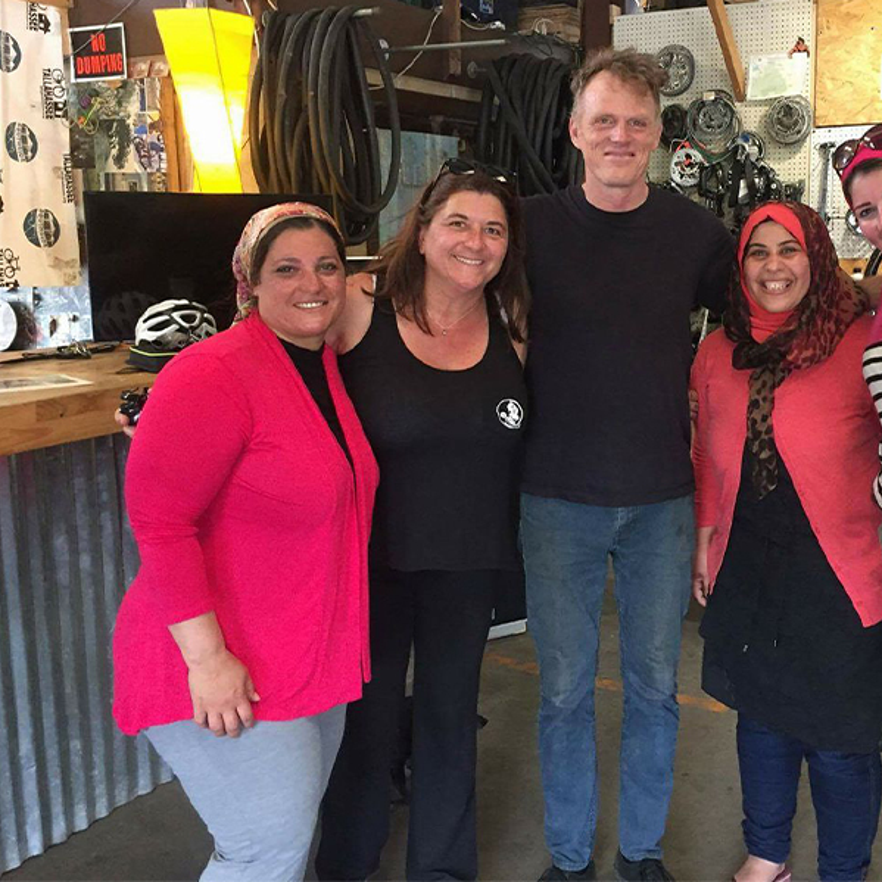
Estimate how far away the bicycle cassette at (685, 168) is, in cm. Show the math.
Edge pixels: (686, 141), (686, 189)
True size: about 25.5 cm
Size in the image = 189 - 141 = 48 px
Focal length: about 990 px
Depth = focal length * true size / size in the image = 990 * 25.5 / 48 = 525.9 cm
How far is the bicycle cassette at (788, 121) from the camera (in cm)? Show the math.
Edge pixels: (788, 96), (788, 147)
True size: about 26.9 cm
Size in the image = 147 - 96 = 51 px
Depth = focal length * true size / size in the image = 990 * 26.9 / 51 = 522.2 cm
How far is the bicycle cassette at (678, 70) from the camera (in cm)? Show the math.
Edge pixels: (674, 44), (674, 97)
True size: about 29.3 cm
Size in the image = 97 - 44 = 53 px
Depth = focal length * true size / size in the image = 990 * 29.3 / 53 = 547.3 cm
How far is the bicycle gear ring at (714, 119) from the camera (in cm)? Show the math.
Edge pixels: (714, 90), (714, 155)
True size: about 34.6 cm
Size in the image = 155 - 90 = 65 px
Depth = focal length * true size / size in the image = 990 * 34.6 / 65 = 527.0 cm
